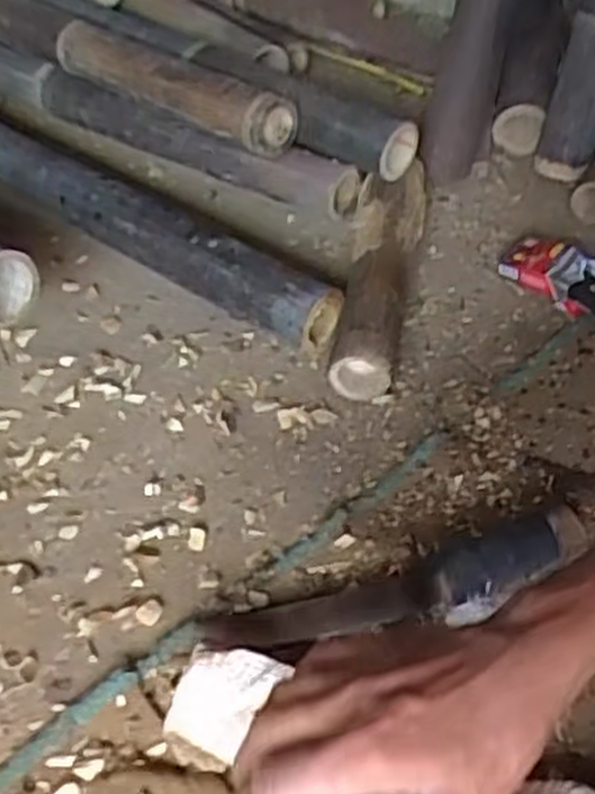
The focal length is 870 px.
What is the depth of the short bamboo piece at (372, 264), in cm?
90.9
